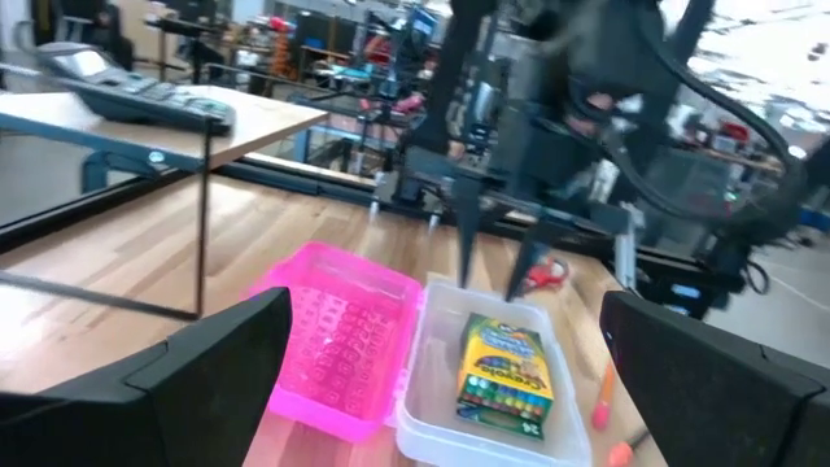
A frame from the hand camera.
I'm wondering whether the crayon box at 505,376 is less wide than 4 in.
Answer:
Yes
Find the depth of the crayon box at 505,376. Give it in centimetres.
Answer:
That's 33.7 cm.
